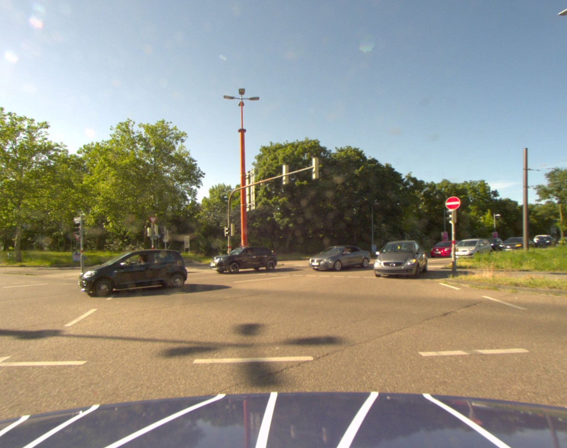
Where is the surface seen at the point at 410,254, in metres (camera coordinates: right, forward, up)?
(5.56, 13.20, -1.37)

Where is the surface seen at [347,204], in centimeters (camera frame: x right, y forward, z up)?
(713, 3378, 210)

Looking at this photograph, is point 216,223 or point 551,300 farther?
point 216,223

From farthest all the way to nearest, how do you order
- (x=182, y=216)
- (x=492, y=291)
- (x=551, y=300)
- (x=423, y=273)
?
(x=182, y=216) > (x=423, y=273) > (x=492, y=291) > (x=551, y=300)

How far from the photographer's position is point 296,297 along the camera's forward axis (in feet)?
29.4

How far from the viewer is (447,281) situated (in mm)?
11152

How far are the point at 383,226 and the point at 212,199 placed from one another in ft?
137

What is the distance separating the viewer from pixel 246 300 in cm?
868

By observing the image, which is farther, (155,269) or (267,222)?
(267,222)

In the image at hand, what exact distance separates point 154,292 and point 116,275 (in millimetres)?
1503

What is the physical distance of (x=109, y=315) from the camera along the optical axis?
696 centimetres

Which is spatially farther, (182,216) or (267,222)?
(182,216)

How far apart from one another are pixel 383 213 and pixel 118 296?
106ft

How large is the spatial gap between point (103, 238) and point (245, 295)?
50.0 meters

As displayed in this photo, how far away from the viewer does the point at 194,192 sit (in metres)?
41.1

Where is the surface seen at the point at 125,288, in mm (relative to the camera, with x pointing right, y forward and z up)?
(-5190, 9462, -2113)

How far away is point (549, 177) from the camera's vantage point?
32.8 m

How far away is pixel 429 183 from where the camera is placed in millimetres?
51345

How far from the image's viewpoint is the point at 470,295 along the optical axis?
8.64 meters

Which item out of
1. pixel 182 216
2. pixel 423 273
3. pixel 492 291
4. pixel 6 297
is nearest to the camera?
pixel 492 291

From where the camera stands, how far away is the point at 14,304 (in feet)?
29.1

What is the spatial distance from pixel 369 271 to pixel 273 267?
5.59 meters

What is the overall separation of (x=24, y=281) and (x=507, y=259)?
26.3 m
